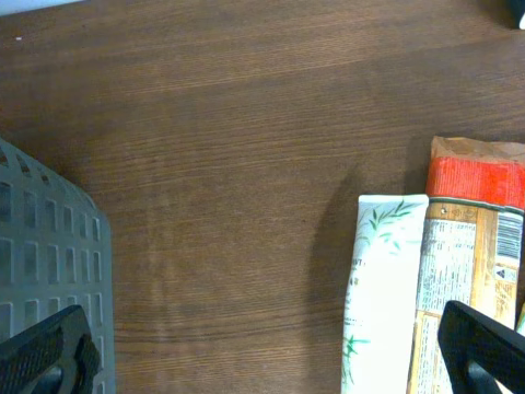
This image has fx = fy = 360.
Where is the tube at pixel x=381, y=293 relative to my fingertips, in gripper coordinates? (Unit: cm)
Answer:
The gripper should go 9.6 cm right, 13.0 cm down and 16.0 cm forward.
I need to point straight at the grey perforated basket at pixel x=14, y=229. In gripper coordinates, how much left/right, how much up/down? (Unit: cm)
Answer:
It's 15.5 cm left and 4.0 cm down.
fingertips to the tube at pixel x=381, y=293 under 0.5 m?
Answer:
Yep
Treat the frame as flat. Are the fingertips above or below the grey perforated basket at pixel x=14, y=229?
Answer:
The fingertips appear below the grey perforated basket at pixel x=14, y=229 in the frame.
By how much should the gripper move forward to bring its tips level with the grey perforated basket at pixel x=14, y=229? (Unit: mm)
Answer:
115 mm from the fingertips.
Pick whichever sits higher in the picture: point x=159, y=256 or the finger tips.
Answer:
In the picture, point x=159, y=256 appears higher than the finger tips.
